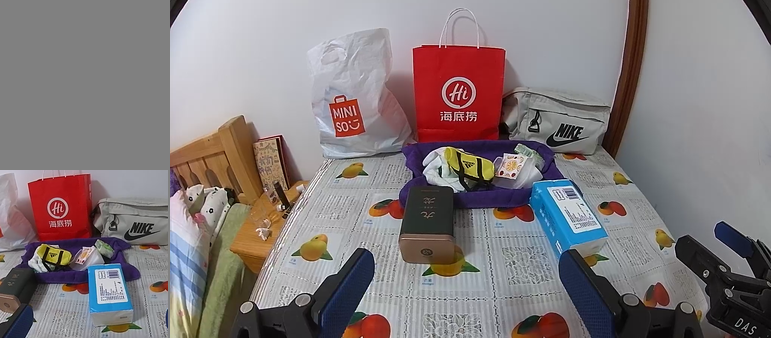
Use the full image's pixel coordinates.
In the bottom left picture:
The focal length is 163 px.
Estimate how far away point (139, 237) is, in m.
0.615
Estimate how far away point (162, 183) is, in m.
0.645
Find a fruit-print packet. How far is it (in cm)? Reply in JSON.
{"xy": [83, 256], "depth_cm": 51.4}
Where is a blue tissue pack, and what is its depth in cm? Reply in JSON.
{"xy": [109, 294], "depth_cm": 34.9}
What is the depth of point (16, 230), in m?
0.590
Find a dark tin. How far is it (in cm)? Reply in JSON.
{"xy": [16, 290], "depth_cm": 35.7}
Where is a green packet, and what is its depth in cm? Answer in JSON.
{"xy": [103, 248], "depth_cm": 52.5}
